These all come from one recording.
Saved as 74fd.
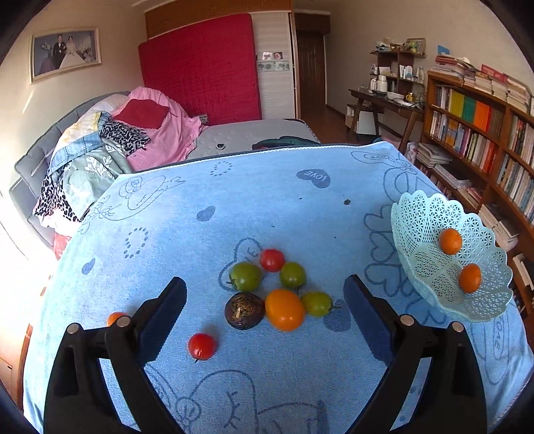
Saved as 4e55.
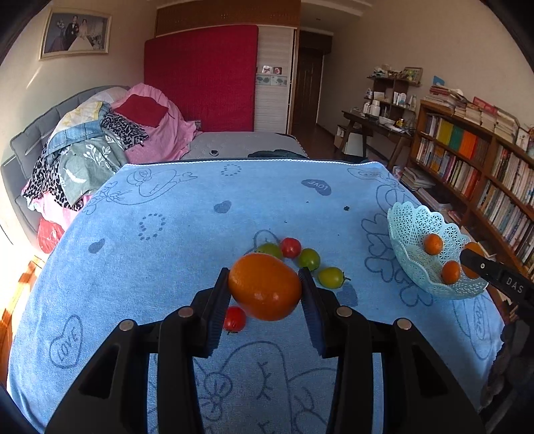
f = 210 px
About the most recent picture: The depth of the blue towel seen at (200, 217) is 33 cm.
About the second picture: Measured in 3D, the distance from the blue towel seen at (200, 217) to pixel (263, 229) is 11 cm.
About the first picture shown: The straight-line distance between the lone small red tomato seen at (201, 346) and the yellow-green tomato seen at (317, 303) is 12 cm.
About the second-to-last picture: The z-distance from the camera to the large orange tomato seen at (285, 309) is 17 cm.
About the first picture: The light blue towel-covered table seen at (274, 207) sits 33 cm from the camera.
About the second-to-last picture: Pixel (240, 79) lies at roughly 238 cm from the camera.
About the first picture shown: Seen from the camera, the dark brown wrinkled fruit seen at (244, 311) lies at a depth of 18 cm.
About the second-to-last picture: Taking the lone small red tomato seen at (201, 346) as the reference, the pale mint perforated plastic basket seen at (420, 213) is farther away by 9 cm.
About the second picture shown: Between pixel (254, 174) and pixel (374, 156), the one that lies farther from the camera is pixel (374, 156).
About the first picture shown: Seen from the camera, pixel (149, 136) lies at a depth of 113 cm.
